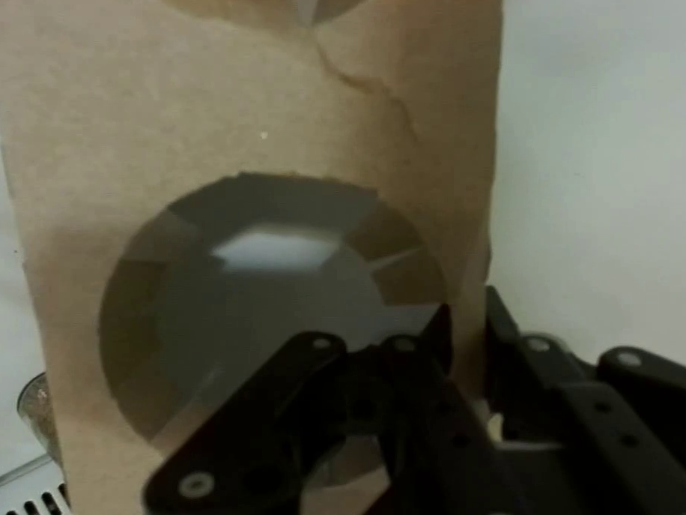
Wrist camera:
Q: Let me know the depth of the spot at pixel [668, 311]. Measure in centimeters. Return JSON.
A: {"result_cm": 52.7}
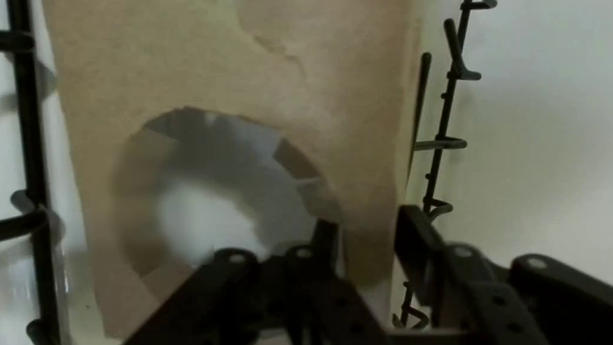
Q: Let me know the depth of the spot at pixel [198, 315]. Measure in centimeters. Return JSON.
A: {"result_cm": 9.5}
